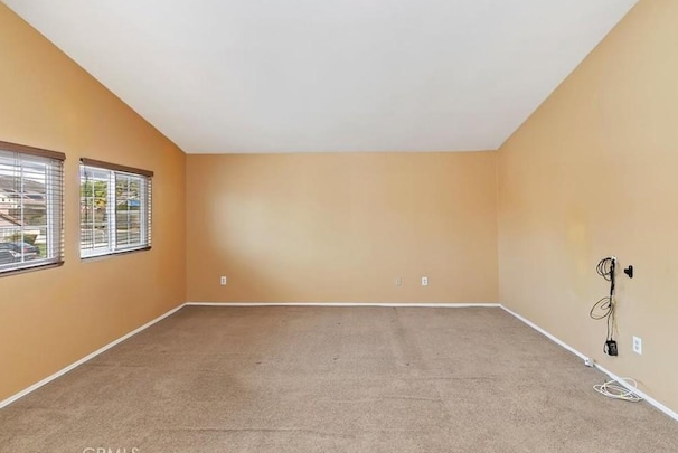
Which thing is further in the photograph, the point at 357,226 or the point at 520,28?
the point at 357,226

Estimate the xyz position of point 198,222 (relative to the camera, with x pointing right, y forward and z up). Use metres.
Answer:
(-2.05, 4.92, 0.07)

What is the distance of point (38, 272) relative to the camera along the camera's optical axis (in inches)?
103

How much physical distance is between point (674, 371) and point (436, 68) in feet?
9.11

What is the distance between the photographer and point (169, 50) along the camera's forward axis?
271cm

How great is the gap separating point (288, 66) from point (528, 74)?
7.18 feet

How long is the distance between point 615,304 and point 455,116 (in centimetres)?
238

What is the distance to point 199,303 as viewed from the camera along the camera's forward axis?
4.95m

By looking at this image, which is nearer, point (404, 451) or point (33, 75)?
point (404, 451)

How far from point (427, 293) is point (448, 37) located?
3348 mm

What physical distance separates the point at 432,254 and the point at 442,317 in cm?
91

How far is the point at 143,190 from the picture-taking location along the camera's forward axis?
4.05 meters

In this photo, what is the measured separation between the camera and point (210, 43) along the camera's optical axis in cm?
262

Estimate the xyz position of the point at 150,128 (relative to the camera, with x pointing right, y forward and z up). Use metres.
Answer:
(-2.25, 4.02, 1.18)

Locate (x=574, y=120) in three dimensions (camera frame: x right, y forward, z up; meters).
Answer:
(2.17, 3.06, 0.98)

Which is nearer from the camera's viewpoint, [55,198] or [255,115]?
[55,198]

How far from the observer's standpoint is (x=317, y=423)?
2103mm

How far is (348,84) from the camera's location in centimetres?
317

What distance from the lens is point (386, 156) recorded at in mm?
4821

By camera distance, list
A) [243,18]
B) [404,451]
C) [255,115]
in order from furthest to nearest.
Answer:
[255,115]
[243,18]
[404,451]

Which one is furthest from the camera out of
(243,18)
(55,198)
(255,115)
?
(255,115)

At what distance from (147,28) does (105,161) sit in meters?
1.49

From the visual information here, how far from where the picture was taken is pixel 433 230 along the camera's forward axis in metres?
4.80
